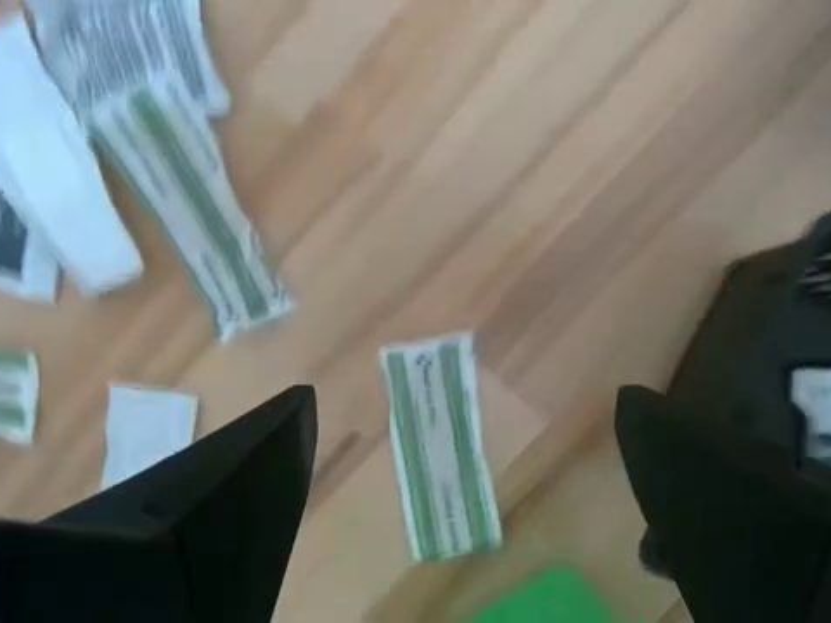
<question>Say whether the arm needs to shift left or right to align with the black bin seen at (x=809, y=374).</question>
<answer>Right.</answer>
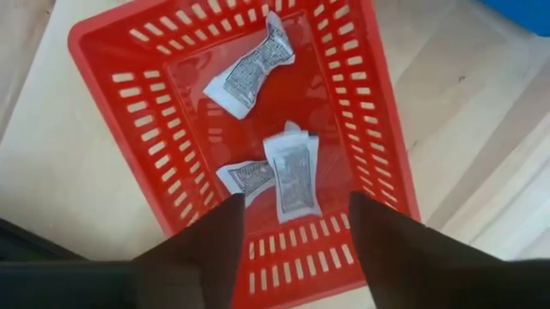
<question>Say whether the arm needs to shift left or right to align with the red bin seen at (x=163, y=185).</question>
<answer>Left.</answer>
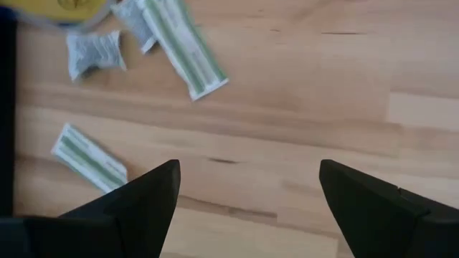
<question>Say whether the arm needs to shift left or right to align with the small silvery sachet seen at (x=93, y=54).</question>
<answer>Left.</answer>
